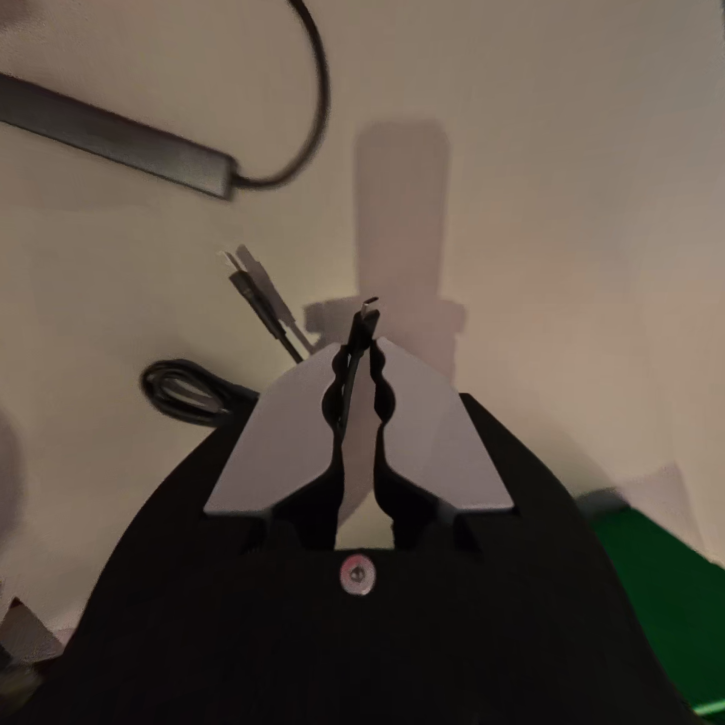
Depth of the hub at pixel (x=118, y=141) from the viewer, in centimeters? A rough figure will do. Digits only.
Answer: 16
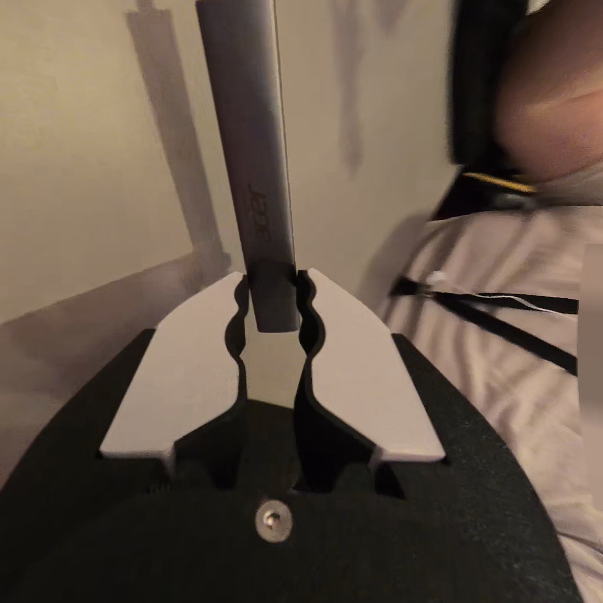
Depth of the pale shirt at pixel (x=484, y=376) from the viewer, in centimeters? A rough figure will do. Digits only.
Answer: 33
